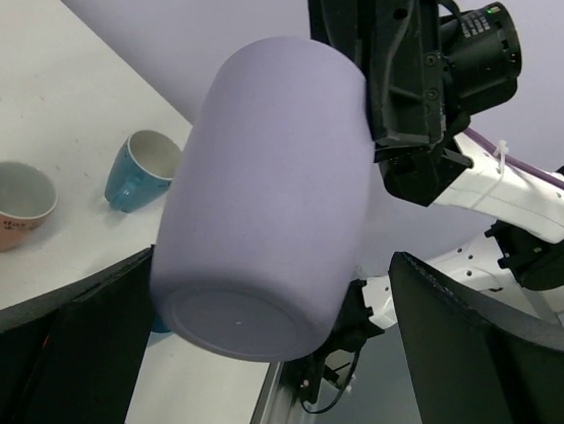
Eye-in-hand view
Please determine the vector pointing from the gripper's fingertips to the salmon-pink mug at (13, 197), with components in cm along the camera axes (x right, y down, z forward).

-28.5, -3.2, 26.3

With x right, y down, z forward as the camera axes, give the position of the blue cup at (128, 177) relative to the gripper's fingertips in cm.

-19.5, -5.8, 34.0

